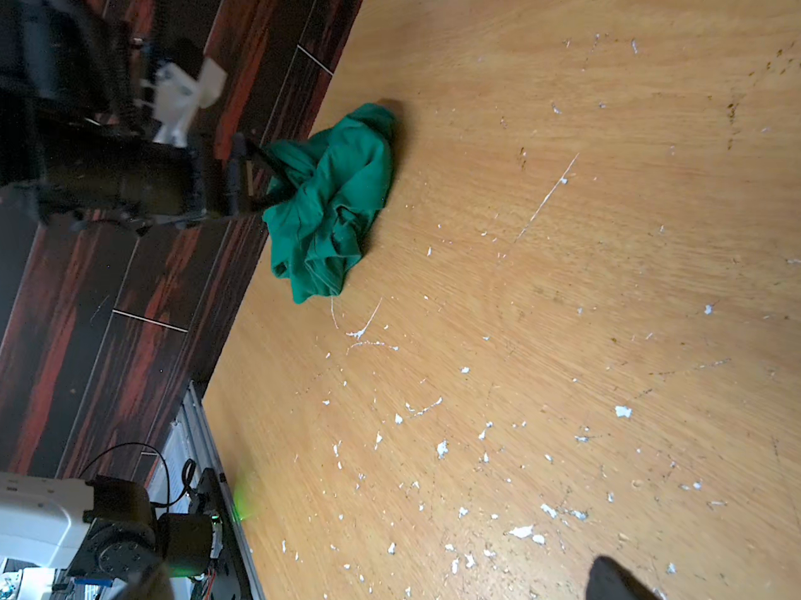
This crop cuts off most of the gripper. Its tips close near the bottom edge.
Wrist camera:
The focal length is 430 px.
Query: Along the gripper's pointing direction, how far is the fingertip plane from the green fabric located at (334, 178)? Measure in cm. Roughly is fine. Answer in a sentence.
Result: Only counting the approach direction, the green fabric located at (334, 178) is forward of the fingertip plane by 37 cm.
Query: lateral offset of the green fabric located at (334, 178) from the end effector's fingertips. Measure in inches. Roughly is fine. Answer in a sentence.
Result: In the left-right direction, the green fabric located at (334, 178) is displaced from the claw by 1 in left.
